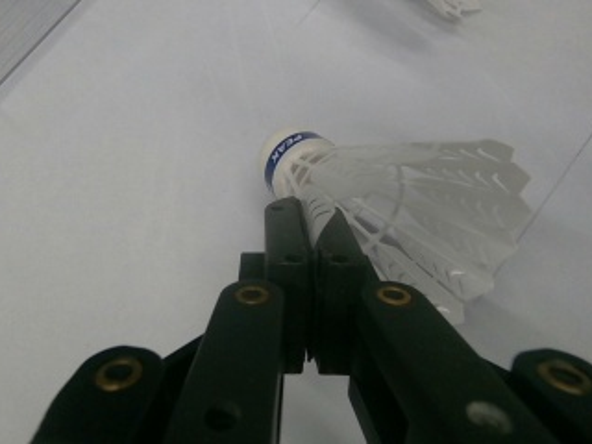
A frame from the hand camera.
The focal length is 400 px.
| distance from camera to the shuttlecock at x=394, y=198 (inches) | 4.5 |
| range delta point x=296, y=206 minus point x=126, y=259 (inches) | -1.7 |
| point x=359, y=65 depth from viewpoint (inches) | 6.6 |
